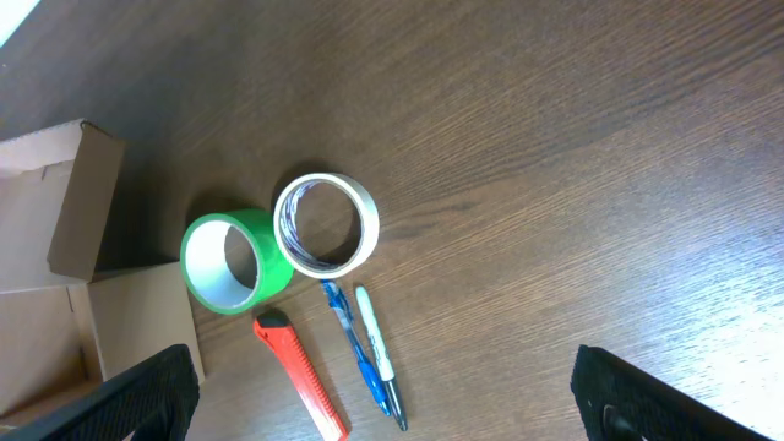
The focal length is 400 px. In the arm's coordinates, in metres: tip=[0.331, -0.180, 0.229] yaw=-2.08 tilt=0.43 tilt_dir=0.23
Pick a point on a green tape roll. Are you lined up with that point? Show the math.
Green tape roll: at (216, 287)
Going straight down, the gripper lands at: (477, 230)
Error right in the image ≈ -0.239 m
Error up in the image ≈ -0.062 m
Image right, in the arm's axes = (cos(yaw), sin(yaw)) = (cos(-2.08), sin(-2.08)) = (-0.487, -0.873)
Image up, in the arm's axes = (-sin(yaw), cos(yaw)) = (0.873, -0.487)
Move = error right × image right + error up × image up = -0.239 × (-0.487, -0.873) + (-0.062) × (0.873, -0.487) = (0.062, 0.239) m
Target = tip + move = (0.331, -0.180) + (0.062, 0.239) = (0.393, 0.059) m
Distance to move = √(0.062² + 0.239²) = 0.247 m
Lined up (within 0.02 m)? 0.247 ≥ 0.02, so no
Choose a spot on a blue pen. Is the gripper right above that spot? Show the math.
Blue pen: at (336, 298)
Going straight down, the gripper lands at: (477, 230)
Error right in the image ≈ -0.124 m
Error up in the image ≈ -0.068 m
Image right, in the arm's axes = (cos(yaw), sin(yaw)) = (cos(-2.08), sin(-2.08)) = (-0.487, -0.873)
Image up, in the arm's axes = (-sin(yaw), cos(yaw)) = (0.873, -0.487)
Move = error right × image right + error up × image up = -0.124 × (-0.487, -0.873) + (-0.068) × (0.873, -0.487) = (0.001, 0.141) m
Target = tip + move = (0.331, -0.180) + (0.001, 0.141) = (0.332, -0.039) m
Distance to move = √(0.001² + 0.141²) = 0.141 m
Lined up (within 0.02 m)? 0.141 ≥ 0.02, so no
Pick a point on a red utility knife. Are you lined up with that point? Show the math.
Red utility knife: at (273, 330)
Going straight down, the gripper lands at: (477, 230)
Error right in the image ≈ -0.186 m
Error up in the image ≈ -0.103 m
Image right, in the arm's axes = (cos(yaw), sin(yaw)) = (cos(-2.08), sin(-2.08)) = (-0.487, -0.873)
Image up, in the arm's axes = (-sin(yaw), cos(yaw)) = (0.873, -0.487)
Move = error right × image right + error up × image up = -0.186 × (-0.487, -0.873) + (-0.103) × (0.873, -0.487) = (0.001, 0.213) m
Target = tip + move = (0.331, -0.180) + (0.001, 0.213) = (0.332, 0.033) m
Distance to move = √(0.001² + 0.213²) = 0.213 m
Lined up (within 0.02 m)? 0.213 ≥ 0.02, so no
